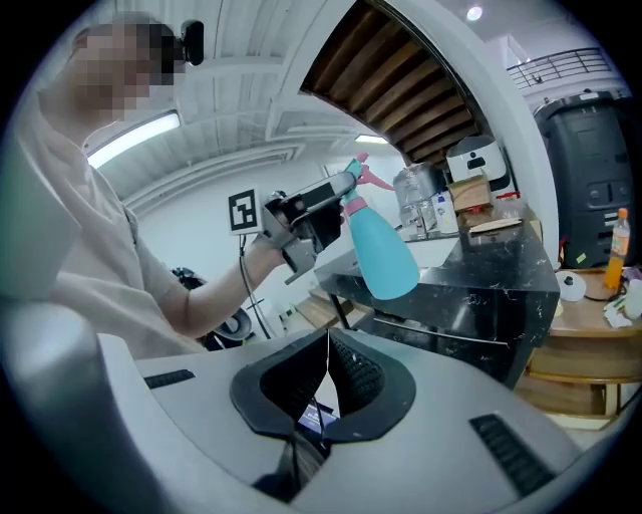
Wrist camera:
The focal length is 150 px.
Between pixel x=437, y=301 and pixel x=439, y=343, how much farther out is the latter in m?
Answer: 0.26 metres
Check which of pixel x=415, y=193 and pixel x=228, y=148 is farther from the camera.
Answer: Pixel x=228, y=148
From the camera, how far is pixel x=208, y=148 in m?
Answer: 1.57 metres
Given pixel x=221, y=207 and pixel x=270, y=138, return the one farther from the camera.
Answer: Pixel x=221, y=207
